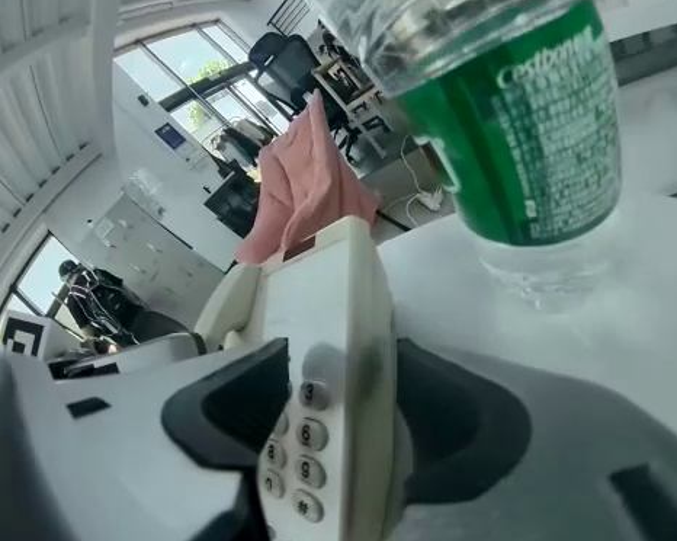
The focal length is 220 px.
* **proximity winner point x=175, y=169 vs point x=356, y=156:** point x=356, y=156
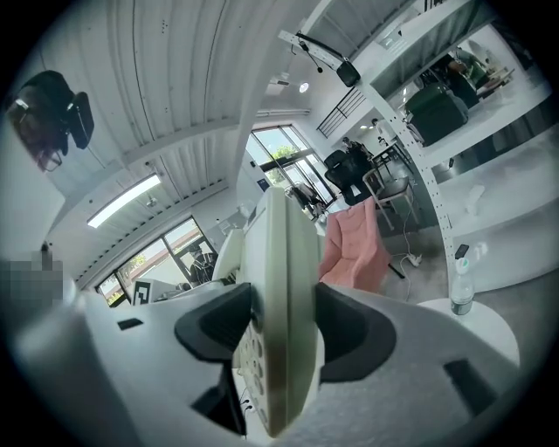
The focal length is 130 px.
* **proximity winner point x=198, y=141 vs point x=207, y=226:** point x=198, y=141
